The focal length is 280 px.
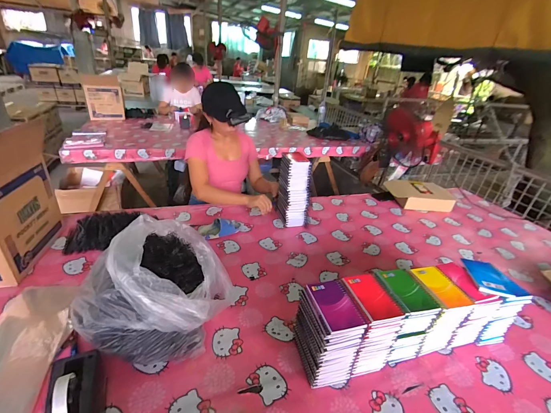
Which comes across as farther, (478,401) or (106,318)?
(478,401)

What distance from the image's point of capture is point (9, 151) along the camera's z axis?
0.725m

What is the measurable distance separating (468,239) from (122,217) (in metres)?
1.536

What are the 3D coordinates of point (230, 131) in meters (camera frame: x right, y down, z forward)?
(-0.222, -0.372, 1.366)

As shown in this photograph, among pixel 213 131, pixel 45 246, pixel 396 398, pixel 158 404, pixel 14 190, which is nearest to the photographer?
pixel 158 404

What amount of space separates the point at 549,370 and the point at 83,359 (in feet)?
3.799

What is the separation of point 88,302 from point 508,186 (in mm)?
2181

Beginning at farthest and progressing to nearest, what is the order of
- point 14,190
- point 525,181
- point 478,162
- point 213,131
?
point 478,162
point 525,181
point 213,131
point 14,190

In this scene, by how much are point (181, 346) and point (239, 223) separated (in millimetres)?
596

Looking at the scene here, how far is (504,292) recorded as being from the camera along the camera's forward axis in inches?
28.61

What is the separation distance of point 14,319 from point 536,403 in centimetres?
131.2

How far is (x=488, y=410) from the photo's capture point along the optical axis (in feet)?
2.085

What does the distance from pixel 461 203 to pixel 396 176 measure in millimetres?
779

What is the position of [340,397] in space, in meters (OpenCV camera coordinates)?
(0.147, 0.428, 0.621)

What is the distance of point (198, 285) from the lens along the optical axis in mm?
742

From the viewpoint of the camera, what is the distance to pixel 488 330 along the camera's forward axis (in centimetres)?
77.5

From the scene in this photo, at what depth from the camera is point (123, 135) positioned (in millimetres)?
2402

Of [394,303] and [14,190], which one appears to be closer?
[394,303]

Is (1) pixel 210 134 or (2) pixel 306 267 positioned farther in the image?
(1) pixel 210 134

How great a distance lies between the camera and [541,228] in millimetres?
1587

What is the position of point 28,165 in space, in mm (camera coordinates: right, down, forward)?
(-740, -123, 828)

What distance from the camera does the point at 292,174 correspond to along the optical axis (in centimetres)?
113.8

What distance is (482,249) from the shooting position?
125.4 centimetres
